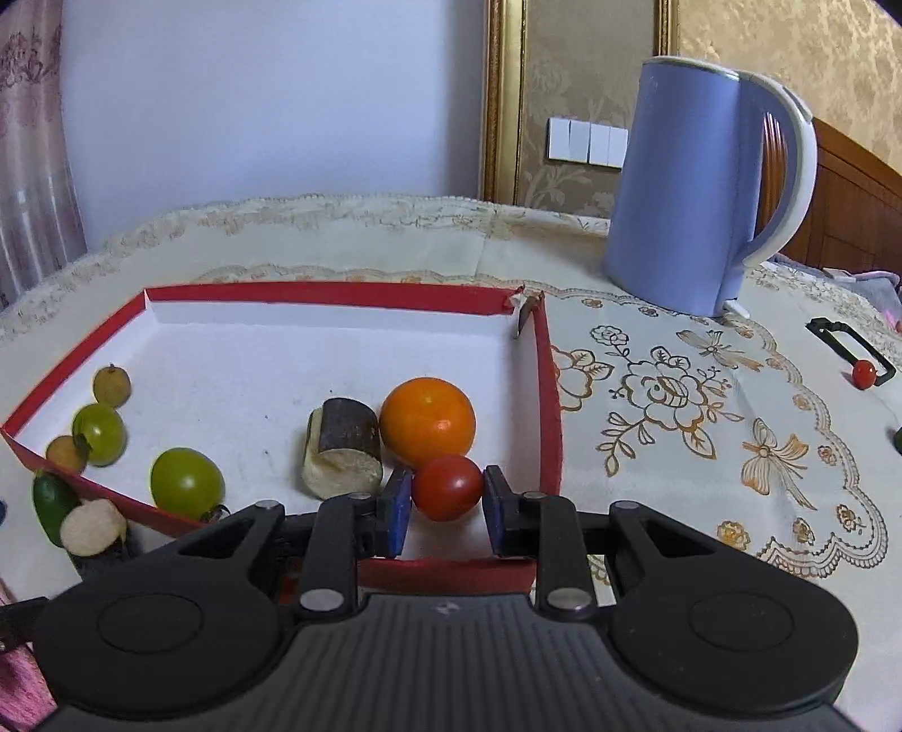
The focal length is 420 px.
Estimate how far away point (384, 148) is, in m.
0.829
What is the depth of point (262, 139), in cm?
80.1
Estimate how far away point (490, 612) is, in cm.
5.4
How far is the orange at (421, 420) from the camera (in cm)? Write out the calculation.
Actual size ≈ 4.1 cm
Edges: (380, 432), (472, 407)
Size in the image = √((472 − 380)² + (432 − 407)²) = 95 px
Depth = focal length × actual size / size in the image = 420 × 4.1 / 95 = 18.1 cm
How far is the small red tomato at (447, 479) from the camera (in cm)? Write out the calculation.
Actual size ≈ 2.3 cm
Edges: (447, 455), (447, 521)
Size in the image = 521 − 455 = 66 px
Depth = focal length × actual size / size in the image = 420 × 2.3 / 66 = 14.6 cm
